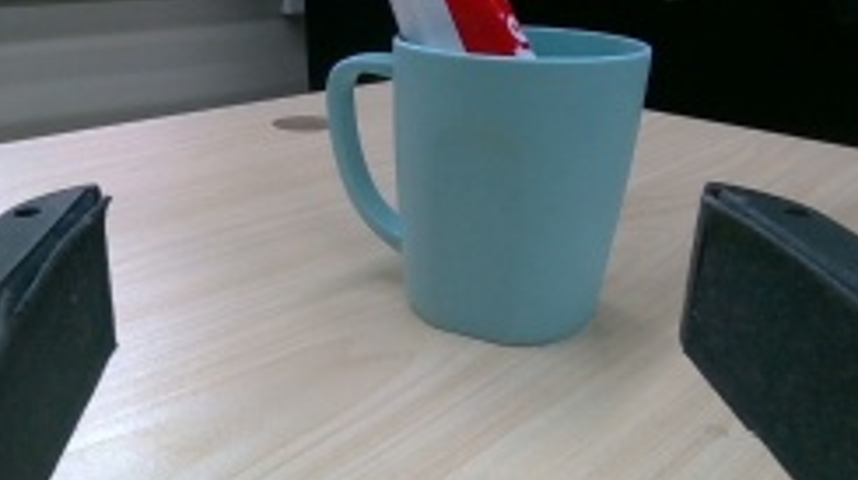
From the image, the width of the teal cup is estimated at 10.2 cm.
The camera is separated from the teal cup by 24.3 cm.
